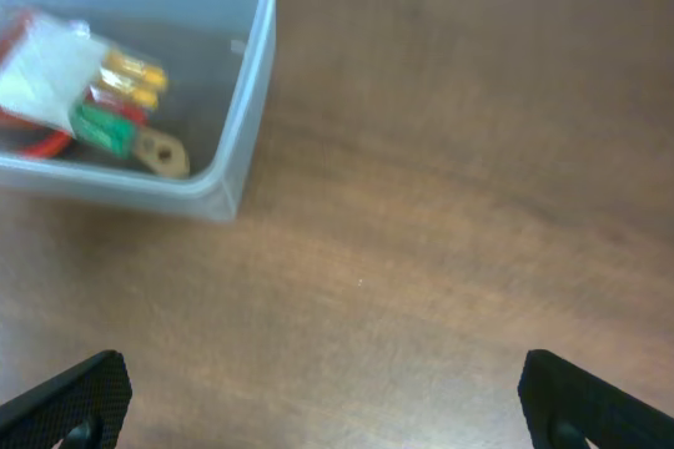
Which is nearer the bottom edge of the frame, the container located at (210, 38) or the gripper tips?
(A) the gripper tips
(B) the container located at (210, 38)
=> (A)
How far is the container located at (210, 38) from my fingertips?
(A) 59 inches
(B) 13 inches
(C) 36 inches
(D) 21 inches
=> (B)
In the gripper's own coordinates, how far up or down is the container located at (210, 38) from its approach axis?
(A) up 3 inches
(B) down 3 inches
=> (A)
